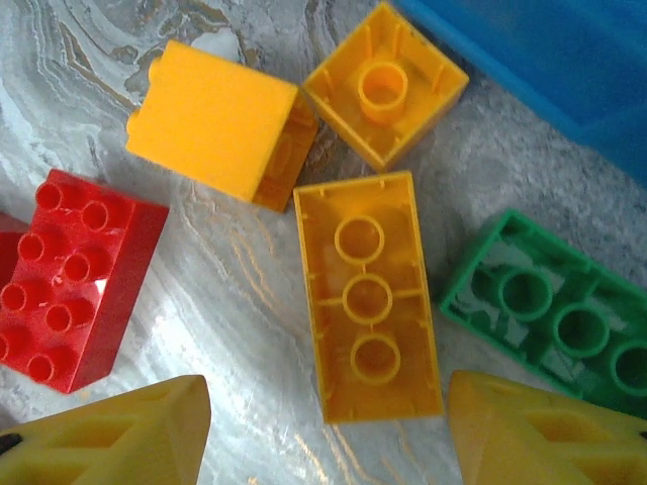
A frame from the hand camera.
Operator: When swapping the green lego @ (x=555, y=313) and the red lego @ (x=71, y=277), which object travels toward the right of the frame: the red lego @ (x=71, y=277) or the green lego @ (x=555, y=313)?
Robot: the red lego
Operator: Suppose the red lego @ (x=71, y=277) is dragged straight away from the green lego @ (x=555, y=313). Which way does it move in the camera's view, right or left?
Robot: left
